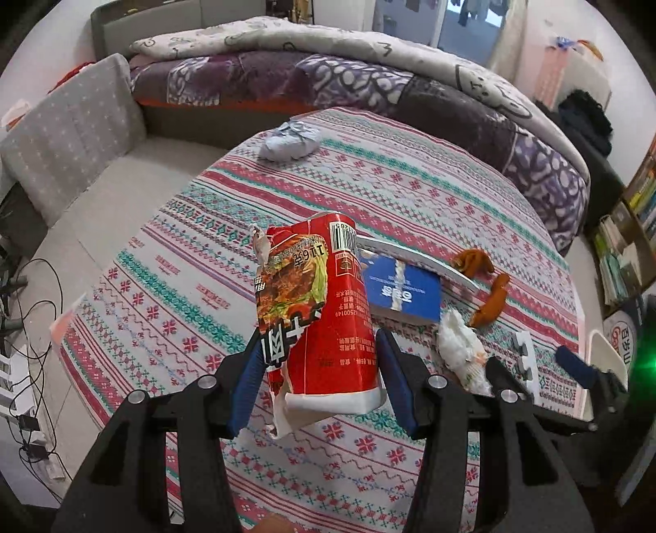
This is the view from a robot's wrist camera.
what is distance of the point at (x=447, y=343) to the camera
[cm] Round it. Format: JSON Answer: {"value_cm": 19}
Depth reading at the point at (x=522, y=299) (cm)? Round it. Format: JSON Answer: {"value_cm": 24}
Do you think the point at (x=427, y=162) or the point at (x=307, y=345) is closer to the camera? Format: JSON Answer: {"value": "point at (x=307, y=345)"}
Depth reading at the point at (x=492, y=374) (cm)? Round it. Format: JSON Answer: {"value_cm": 14}
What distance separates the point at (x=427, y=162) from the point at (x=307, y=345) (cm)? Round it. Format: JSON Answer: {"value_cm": 37}
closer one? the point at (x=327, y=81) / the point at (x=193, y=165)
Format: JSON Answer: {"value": "point at (x=327, y=81)"}
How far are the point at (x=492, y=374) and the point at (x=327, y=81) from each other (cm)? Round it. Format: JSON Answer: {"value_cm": 61}
